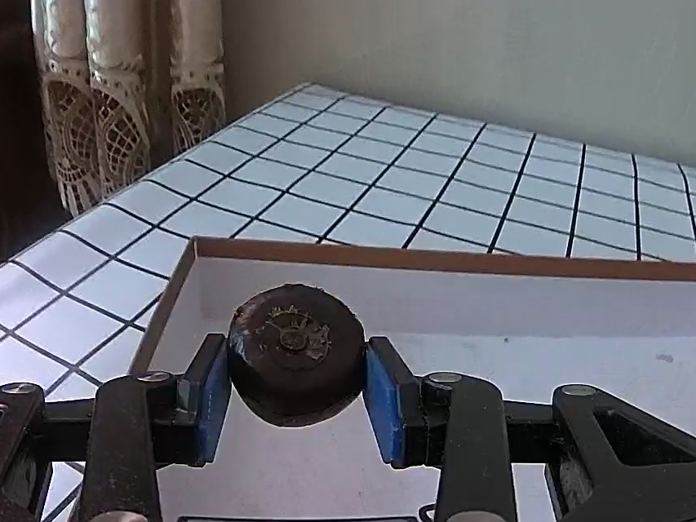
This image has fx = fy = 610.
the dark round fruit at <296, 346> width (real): 3.0 cm.
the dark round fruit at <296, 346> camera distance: 13.3 cm.
